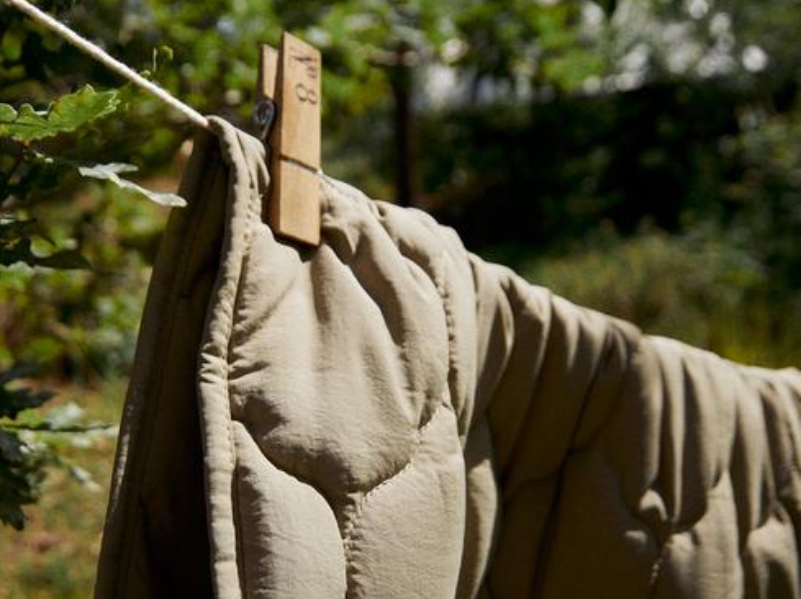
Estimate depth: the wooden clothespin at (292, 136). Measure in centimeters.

59.0 cm.

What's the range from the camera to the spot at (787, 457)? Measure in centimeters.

79.3 cm.

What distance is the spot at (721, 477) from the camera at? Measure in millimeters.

741 mm.

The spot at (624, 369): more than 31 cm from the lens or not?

Yes.

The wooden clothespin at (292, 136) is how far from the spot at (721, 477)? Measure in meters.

0.291 m.

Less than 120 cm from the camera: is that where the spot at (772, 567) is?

Yes.

